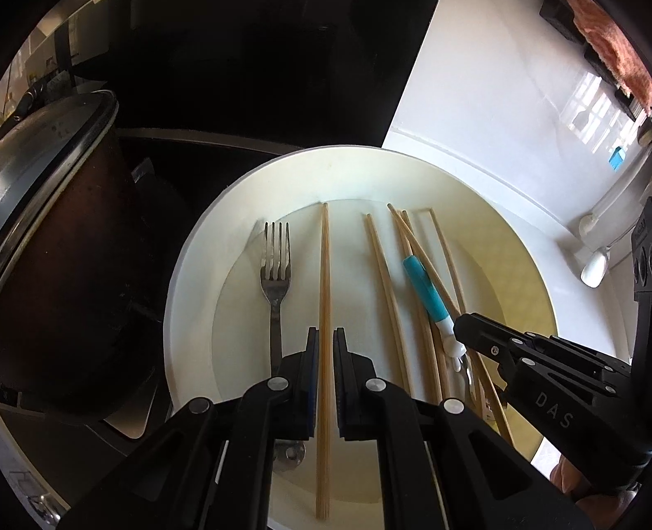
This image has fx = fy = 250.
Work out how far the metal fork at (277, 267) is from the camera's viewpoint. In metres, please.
Roughly 0.185 metres.
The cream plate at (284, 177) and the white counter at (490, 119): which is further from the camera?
The farther one is the white counter.
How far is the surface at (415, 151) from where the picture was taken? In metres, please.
About 0.334 metres.
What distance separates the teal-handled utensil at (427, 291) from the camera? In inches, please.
It's roughly 7.0 inches from the lens.
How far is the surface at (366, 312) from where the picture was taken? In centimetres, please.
Maybe 18.4 centimetres.
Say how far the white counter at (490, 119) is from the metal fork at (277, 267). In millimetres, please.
Close to 351 millimetres.
